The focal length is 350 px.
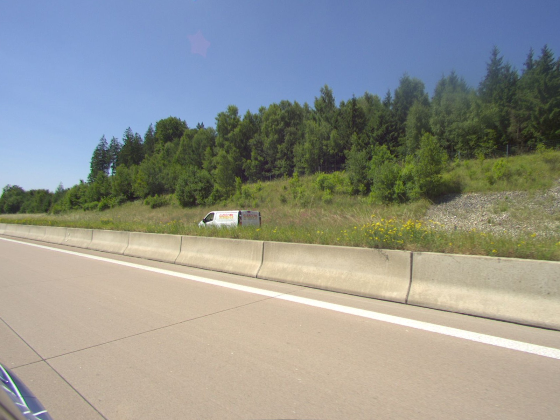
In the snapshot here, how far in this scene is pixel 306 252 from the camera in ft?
23.4

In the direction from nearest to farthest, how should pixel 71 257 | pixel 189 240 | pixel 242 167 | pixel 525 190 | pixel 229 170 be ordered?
pixel 189 240
pixel 71 257
pixel 525 190
pixel 229 170
pixel 242 167

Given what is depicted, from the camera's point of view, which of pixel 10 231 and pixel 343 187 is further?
pixel 343 187

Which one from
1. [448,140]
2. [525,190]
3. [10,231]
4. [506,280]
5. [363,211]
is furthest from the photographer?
[448,140]

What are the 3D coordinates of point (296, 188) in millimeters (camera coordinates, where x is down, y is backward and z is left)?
(-2913, -49544, -2410)

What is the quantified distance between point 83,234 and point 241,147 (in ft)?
198

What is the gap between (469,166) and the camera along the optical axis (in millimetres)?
37523

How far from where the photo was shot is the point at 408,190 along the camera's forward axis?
1365 inches

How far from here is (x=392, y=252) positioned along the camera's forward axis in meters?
5.95

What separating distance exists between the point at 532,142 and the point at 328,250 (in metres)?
42.2

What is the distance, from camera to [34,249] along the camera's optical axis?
15568mm

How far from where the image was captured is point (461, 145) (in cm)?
4203

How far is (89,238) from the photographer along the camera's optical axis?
15.3m

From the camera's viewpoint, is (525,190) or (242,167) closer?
(525,190)

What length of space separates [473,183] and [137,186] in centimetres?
6689

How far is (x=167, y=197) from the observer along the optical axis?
77.0 meters

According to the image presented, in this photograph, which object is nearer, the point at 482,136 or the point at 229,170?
the point at 482,136

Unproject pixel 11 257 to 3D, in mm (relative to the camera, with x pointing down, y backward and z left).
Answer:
(1634, -12764, 9609)

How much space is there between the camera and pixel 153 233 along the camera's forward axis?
39.4ft

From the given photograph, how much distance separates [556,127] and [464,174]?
40.8 feet

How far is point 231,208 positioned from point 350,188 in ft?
64.1

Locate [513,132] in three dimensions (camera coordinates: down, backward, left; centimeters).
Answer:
(-863, -3940, -2685)

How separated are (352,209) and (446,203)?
30.0ft
